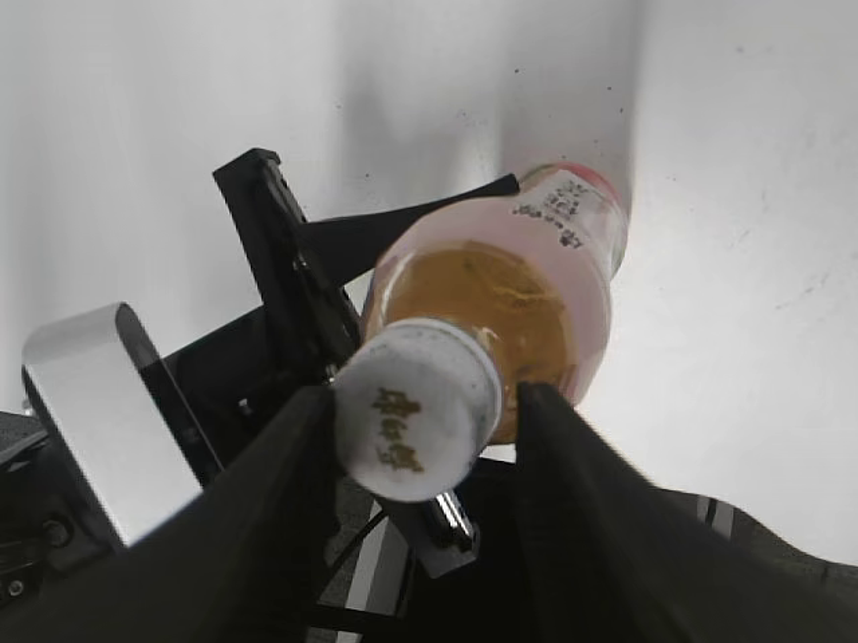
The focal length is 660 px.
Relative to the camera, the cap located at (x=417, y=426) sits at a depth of 11 cm.
